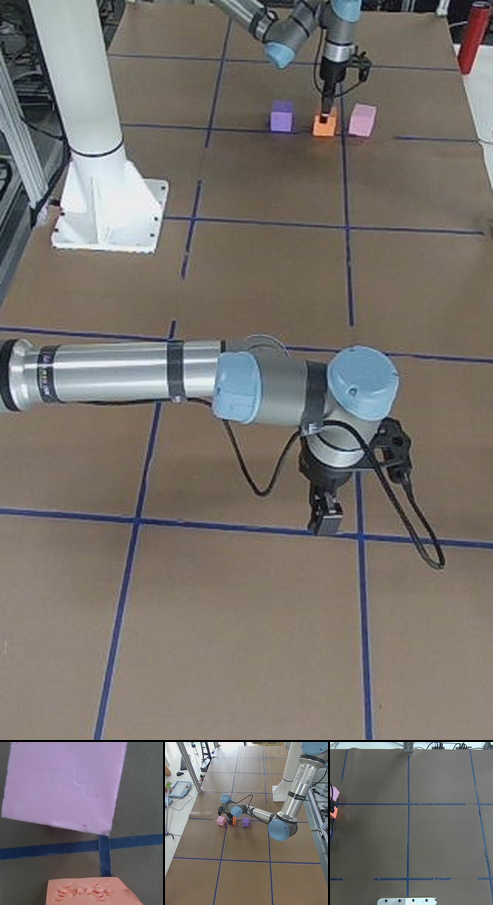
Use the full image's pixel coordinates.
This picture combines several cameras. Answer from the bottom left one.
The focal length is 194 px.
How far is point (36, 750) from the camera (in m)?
0.104
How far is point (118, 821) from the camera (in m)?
0.171
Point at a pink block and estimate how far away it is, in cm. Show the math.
Pixel: (63, 777)
Edge pixels: (8, 765), (119, 782)
Size in the image = √((119 - 8)² + (782 - 765)²) = 112 px
Real size ≈ 6.2 cm
Distance from the camera = focal length × real size / size in the image = 194 × 6.2 / 112 = 10.7 cm
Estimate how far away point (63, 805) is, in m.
0.107
